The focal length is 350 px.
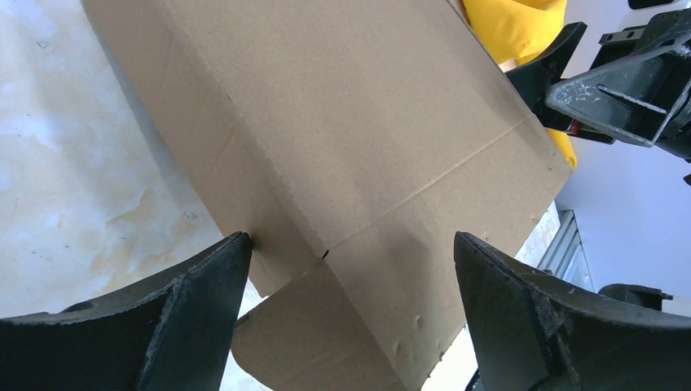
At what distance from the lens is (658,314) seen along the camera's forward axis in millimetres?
69

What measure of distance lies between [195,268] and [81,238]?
0.11m

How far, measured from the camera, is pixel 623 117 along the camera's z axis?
0.25 meters

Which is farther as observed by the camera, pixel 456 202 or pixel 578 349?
pixel 456 202

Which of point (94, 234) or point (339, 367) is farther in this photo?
point (94, 234)

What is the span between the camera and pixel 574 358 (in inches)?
2.72

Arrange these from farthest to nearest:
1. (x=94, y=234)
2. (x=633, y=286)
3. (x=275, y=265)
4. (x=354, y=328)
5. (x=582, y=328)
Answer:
(x=633, y=286) > (x=94, y=234) > (x=275, y=265) > (x=354, y=328) > (x=582, y=328)

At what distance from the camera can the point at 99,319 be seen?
61mm

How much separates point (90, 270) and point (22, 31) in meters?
0.12

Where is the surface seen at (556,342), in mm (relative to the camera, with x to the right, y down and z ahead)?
(44, 32, 75)

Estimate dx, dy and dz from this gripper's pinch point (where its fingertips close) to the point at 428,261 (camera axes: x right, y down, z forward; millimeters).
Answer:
(33, 9, 2)

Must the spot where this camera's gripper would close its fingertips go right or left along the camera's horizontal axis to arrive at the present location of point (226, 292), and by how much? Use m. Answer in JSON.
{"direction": "left", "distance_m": 0.043}

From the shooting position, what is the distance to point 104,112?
18.6cm

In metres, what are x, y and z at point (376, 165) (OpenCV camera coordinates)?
(0.011, -0.013, 0.158)

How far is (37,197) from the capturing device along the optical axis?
163mm

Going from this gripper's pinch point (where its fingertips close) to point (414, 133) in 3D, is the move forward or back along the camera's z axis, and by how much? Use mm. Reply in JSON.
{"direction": "forward", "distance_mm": 34}

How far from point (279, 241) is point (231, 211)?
3.3cm

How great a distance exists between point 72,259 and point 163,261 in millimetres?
41

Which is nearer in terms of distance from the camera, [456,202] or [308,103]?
[308,103]

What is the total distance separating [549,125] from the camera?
1.098ft

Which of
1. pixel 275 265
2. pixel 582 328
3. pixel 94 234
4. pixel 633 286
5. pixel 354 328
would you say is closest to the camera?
pixel 582 328

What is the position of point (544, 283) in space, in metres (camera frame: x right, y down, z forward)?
(0.050, 0.023, 0.090)

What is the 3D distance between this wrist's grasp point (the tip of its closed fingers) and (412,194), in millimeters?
38

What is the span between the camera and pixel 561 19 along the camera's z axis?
473mm

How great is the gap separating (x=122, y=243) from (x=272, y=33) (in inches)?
5.21

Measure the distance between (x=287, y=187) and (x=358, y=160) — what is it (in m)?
0.04

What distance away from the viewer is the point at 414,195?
163 mm
